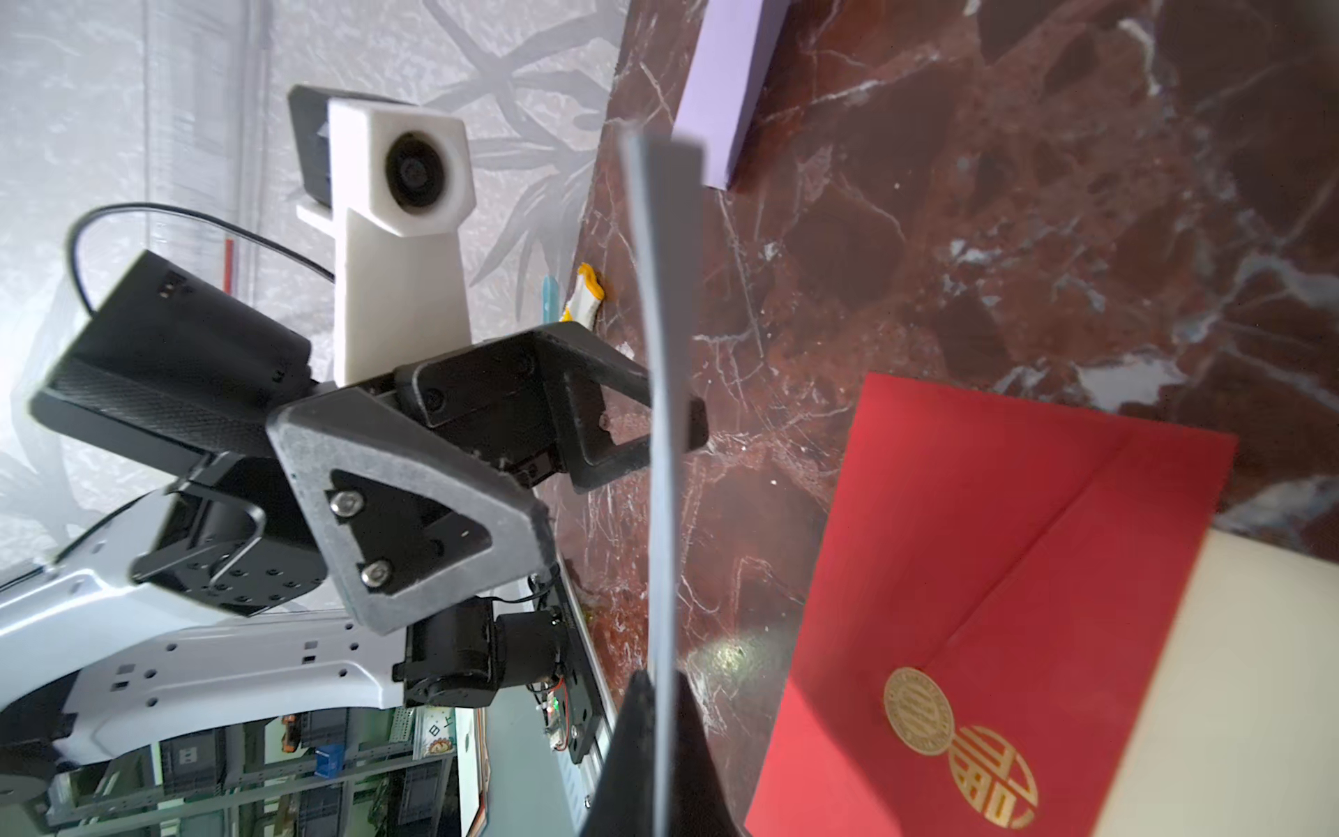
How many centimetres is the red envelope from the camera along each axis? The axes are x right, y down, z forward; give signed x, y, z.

11.8, 2.9, 15.1

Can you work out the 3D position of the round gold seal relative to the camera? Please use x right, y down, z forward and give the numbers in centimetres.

9.7, 9.8, 17.3

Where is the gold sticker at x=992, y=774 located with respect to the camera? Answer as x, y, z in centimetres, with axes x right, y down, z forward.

10.8, 10.5, 15.0

